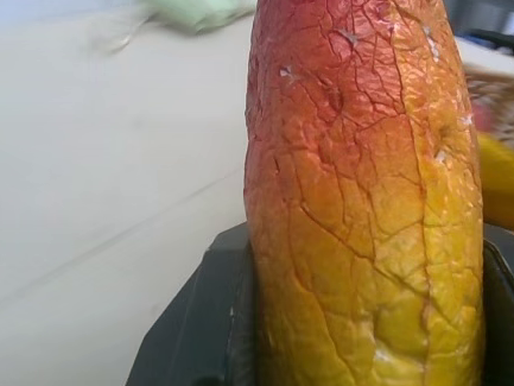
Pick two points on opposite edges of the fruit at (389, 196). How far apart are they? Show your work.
True span ≈ 3.7 cm
Edge pixels: (245, 198), (481, 195)
Span in pixels = sqrt((481 - 245)^2 + (198 - 195)^2) = 236 px
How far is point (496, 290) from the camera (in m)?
0.069
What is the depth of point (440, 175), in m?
0.067
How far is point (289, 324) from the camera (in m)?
0.065
